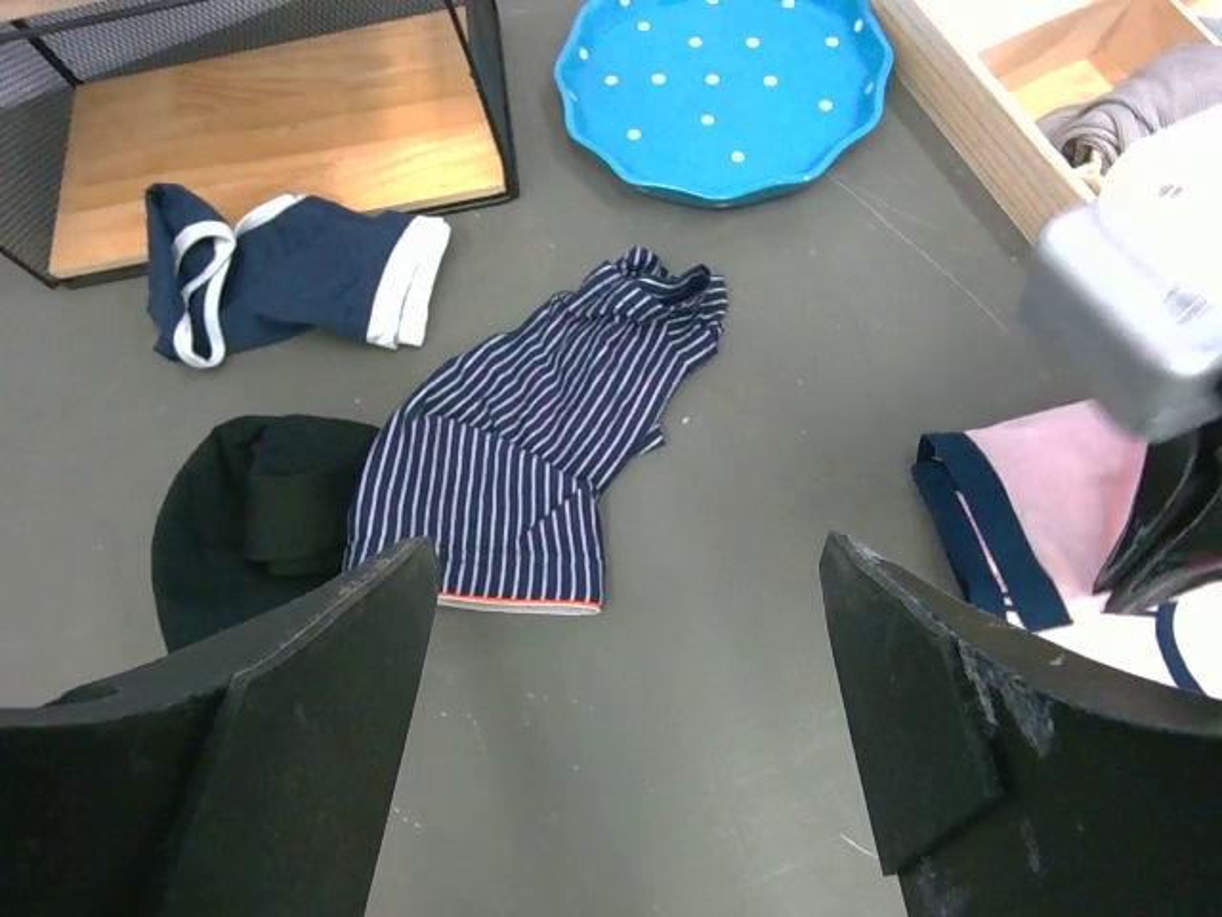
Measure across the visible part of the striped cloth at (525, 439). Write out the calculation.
Actual size ≈ 18.8 cm
Opposite edges: (452, 604), (604, 264)
Size in the image = √((604 − 452)² + (604 − 264)²) = 372 px
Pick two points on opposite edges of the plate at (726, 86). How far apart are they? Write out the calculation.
Actual size ≈ 18.6 cm
Opposite edges: (562, 104), (884, 104)
Size in the image = 884 − 562 = 322 px
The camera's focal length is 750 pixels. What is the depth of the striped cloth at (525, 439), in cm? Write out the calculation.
Distance from the camera = focal length × actual size ÷ size in the image = 750 × 18.8 ÷ 372 = 37.9 cm
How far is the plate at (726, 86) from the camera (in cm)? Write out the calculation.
Distance from the camera = focal length × actual size ÷ size in the image = 750 × 18.6 ÷ 322 = 43.3 cm
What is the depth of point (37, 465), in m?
0.421
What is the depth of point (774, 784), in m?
0.328
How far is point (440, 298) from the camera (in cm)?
43.0
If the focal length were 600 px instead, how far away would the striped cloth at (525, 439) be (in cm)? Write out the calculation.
Distance from the camera = focal length × actual size ÷ size in the image = 600 × 18.8 ÷ 372 = 30.3 cm
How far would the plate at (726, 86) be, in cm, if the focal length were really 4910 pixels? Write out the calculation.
Distance from the camera = focal length × actual size ÷ size in the image = 4910 × 18.6 ÷ 322 = 283.6 cm
